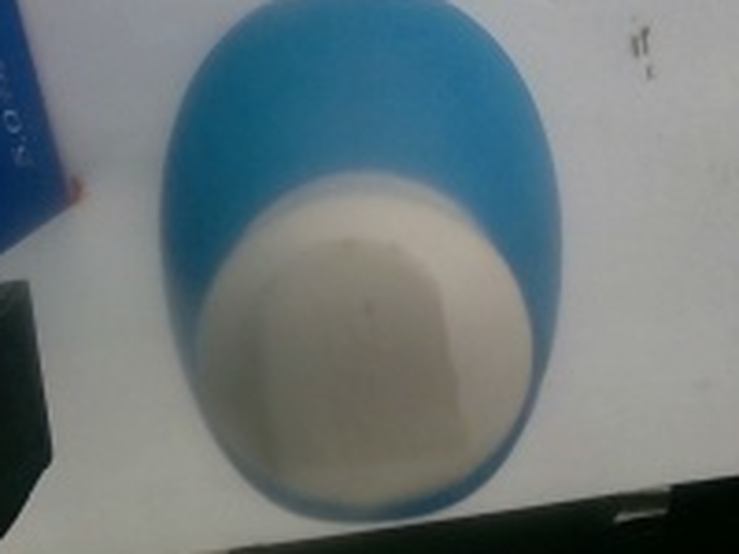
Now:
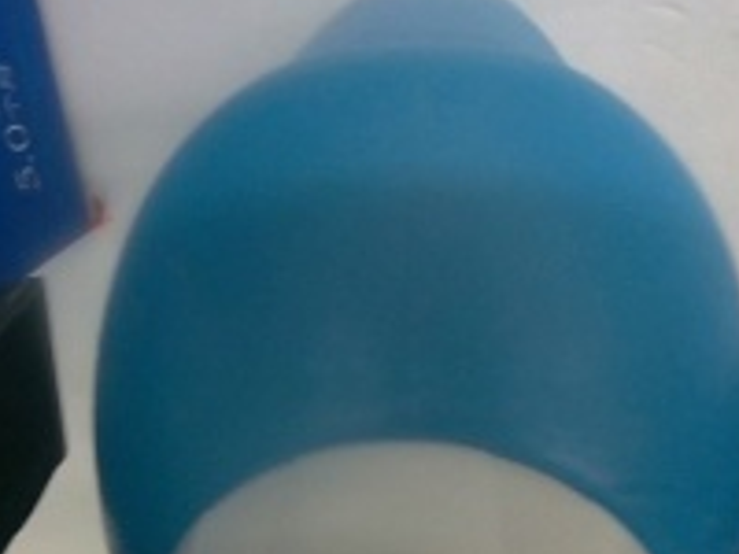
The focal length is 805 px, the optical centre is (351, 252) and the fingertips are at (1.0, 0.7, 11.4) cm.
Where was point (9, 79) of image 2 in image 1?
[2, 72]
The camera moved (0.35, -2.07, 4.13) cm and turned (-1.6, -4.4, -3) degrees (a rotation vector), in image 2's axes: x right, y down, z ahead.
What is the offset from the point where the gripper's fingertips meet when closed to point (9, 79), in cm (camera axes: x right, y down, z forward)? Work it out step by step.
Match in image 1: (2, 72)
Lens distortion: small
With the camera's turn undone = (2, 72) rotated by (1.6, 4.4, 3) degrees = (81, 38)
Disparity in x = 81 − 9 = 72 px
Pixels from centre = 81 − 351 = -270 px
Depth = (focal length × move right − pixels from centre × move ahead) ÷ disparity = (805 × 0.35 − (-270) × 4.13) ÷ 72 = (281.75 − (-1115.1)) ÷ 72 = 1396.85 ÷ 72 = 19.4 cm
Right of the camera = (x − centre x) × depth ÷ focal length = (9 − 351) × 19.4 ÷ 805 = -8.2 cm
Down from the camera = (y − centre y) × depth ÷ focal length = (79 − 252) × 19.4 ÷ 805 = -4.2 cm
From the fingertips = (right, down, depth) − fingertips = (-8.2, -4.2, 19.4) − (1.0, 0.7, 11.4) = (-9.2, -4.9, 8.0) cm
Between the fingers? no
